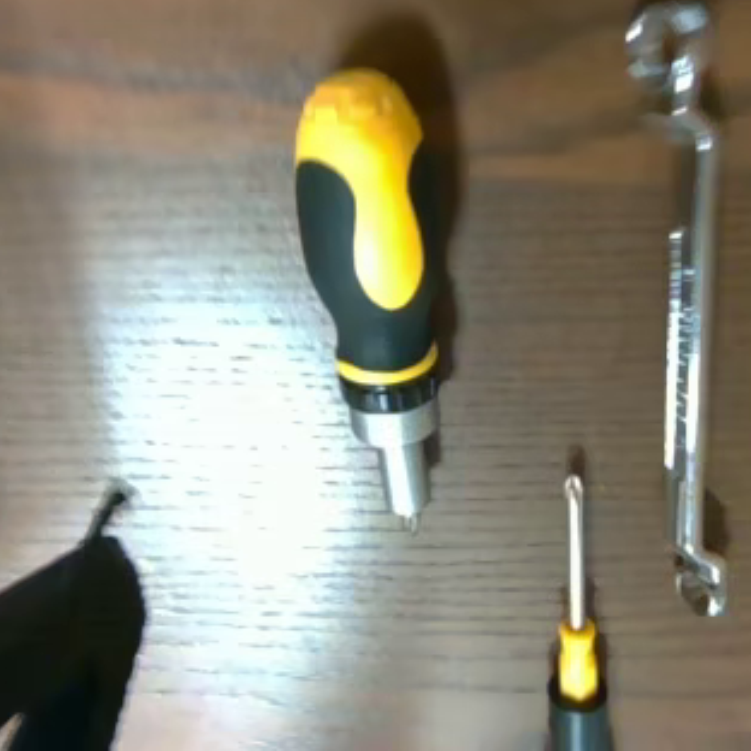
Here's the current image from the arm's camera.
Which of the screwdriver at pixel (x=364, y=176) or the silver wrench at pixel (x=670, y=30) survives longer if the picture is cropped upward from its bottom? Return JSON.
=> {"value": "the silver wrench"}
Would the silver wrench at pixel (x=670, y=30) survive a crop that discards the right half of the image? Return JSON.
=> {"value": "no"}
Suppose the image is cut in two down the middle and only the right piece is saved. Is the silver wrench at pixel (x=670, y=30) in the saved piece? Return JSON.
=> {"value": "yes"}
